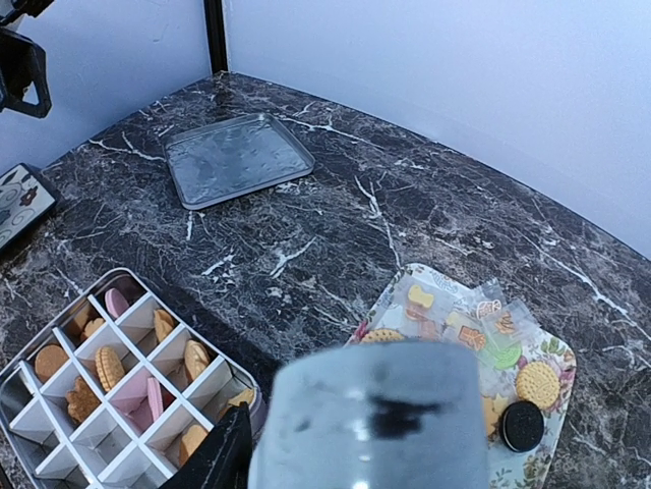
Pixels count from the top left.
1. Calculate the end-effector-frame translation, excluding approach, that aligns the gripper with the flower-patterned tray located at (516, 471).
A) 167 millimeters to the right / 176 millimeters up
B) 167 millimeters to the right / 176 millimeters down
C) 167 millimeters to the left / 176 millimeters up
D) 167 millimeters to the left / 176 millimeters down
B
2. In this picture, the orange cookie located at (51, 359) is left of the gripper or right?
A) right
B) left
B
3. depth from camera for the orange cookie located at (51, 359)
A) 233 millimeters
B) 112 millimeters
A
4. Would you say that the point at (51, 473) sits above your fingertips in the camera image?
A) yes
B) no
B
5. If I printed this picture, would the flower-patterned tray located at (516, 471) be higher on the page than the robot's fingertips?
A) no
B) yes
A
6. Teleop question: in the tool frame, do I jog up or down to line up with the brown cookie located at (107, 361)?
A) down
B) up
A
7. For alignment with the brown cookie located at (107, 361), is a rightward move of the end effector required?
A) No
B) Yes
A
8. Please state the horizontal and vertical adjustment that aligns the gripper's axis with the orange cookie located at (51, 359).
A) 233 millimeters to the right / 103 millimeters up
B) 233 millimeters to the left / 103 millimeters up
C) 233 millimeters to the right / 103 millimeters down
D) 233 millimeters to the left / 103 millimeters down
D
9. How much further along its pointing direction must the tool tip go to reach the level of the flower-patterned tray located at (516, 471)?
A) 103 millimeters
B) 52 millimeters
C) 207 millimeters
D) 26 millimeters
B
